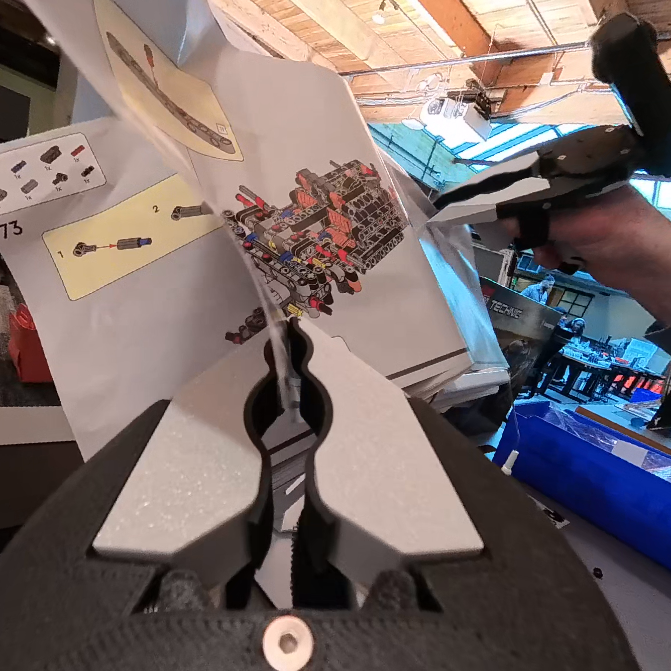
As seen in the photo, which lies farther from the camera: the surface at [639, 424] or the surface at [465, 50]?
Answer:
surface at [465, 50]
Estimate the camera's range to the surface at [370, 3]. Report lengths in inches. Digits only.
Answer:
181.3
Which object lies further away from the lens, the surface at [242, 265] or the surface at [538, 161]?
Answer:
surface at [538, 161]
